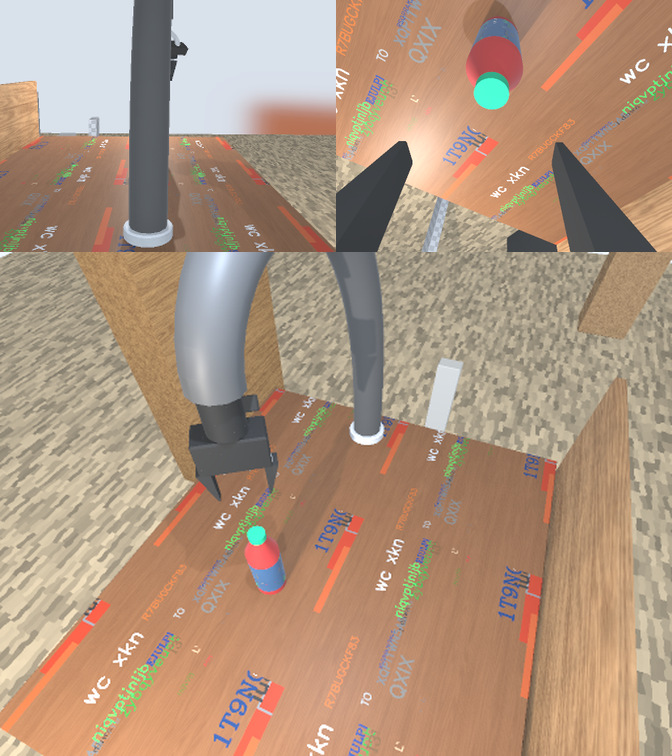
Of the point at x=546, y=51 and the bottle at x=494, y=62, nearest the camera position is the bottle at x=494, y=62.
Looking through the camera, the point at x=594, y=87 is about 0.377 m away.
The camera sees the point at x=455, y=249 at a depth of 2.414 m.
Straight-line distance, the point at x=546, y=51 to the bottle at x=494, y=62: 0.167 m.
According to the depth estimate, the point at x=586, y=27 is 0.321 m from the camera.
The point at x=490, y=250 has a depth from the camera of 2.414 m.
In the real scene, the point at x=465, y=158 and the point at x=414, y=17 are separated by 0.280 m, point to point.
